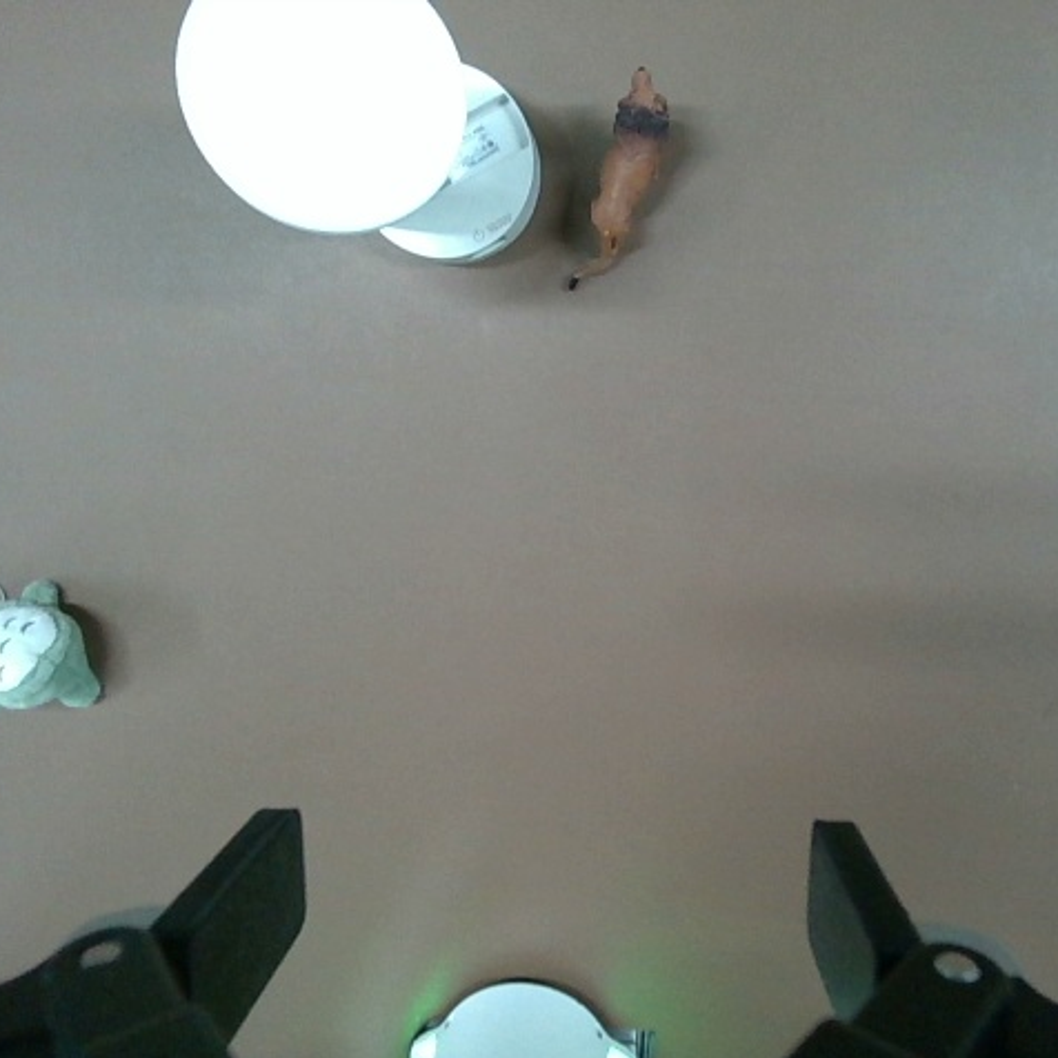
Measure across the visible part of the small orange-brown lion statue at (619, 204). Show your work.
Actual span ≈ 11.8 cm
Endpoints: (600, 272), (653, 86)
Span in pixels = √((653 − 600)² + (272 − 86)²) = 193 px
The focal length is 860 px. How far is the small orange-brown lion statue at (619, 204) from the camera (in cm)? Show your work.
Depth = focal length × actual span ÷ span in pixels = 860 × 11.8 ÷ 193 = 52.6 cm
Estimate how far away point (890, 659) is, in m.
0.64
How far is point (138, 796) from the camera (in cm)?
68.7
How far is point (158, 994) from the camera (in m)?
0.10
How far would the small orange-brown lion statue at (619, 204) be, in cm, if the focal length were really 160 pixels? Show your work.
Depth = focal length × actual span ÷ span in pixels = 160 × 11.8 ÷ 193 = 9.8 cm
